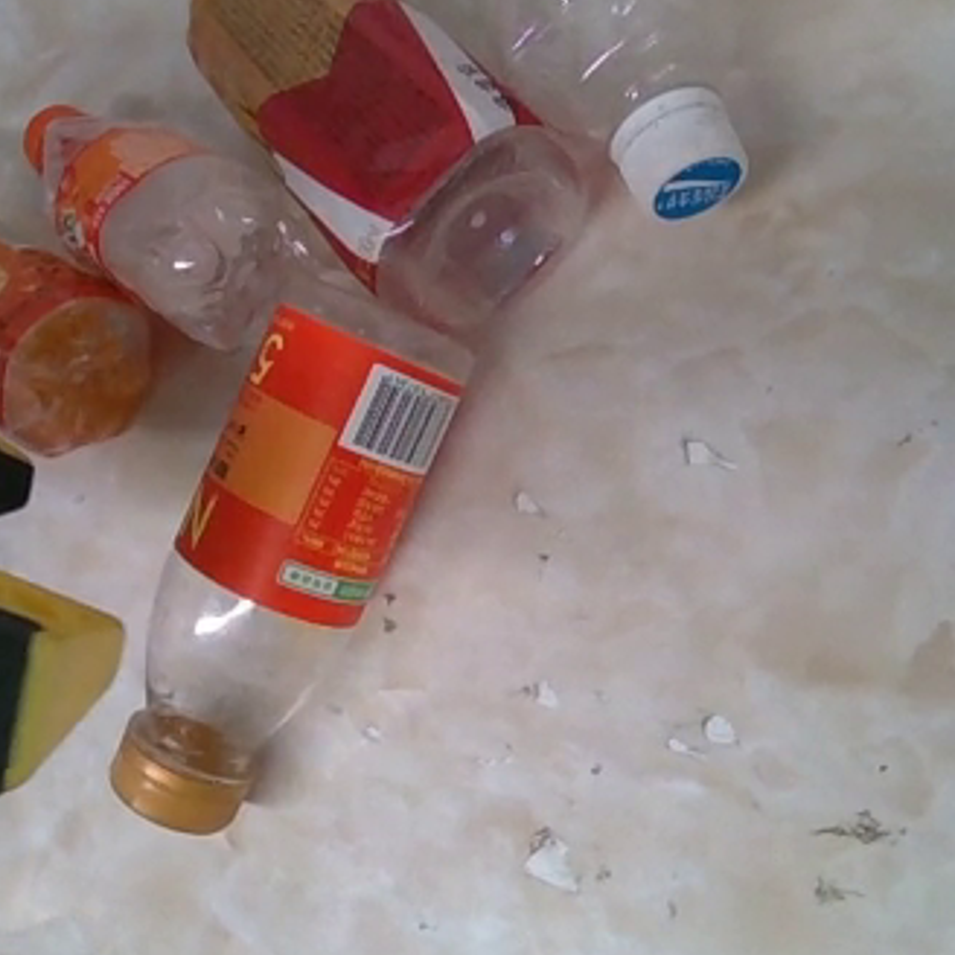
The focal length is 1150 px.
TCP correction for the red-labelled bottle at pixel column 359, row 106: 1 cm to the left; 1 cm up.
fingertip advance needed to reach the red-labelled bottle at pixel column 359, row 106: 25 cm.
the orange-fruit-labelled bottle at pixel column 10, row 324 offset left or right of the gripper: 13 cm to the left.
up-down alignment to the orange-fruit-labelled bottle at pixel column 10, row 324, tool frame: 7 cm down.
